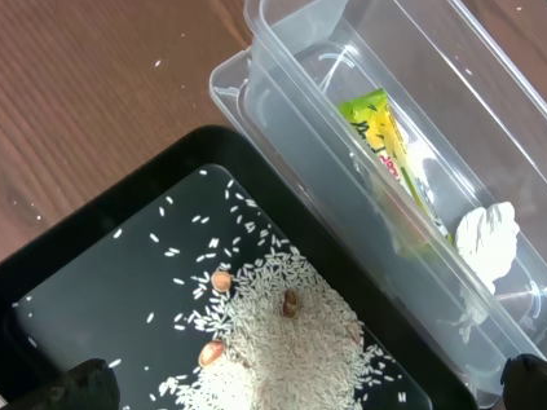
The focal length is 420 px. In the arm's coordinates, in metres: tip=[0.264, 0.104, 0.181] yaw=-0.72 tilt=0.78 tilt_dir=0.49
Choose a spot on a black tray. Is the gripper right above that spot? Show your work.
Black tray: pixel (84, 281)
Where the gripper would land: (208, 359)
Gap right in the picture ≈ -0.079 m
Gap up in the picture ≈ 0.046 m
Picture right, in the arm's axes = (cos(yaw), sin(yaw)) = (cos(-0.72), sin(-0.72)) = (0.752, -0.659)
Picture up, in the arm's axes = (-sin(yaw), cos(yaw)) = (0.659, 0.752)
Move = gap right × picture right + gap up × picture up = -0.079 × (0.752, -0.659) + 0.046 × (0.659, 0.752) = (-0.029, 0.087) m
Goal = tip + move = (0.264, 0.104) + (-0.029, 0.087) = (0.235, 0.191) m
Length of the move = √((-0.029)² + 0.087²) = 0.092 m
Lined up (within 0.02 m)? 0.092 ≥ 0.02, so no
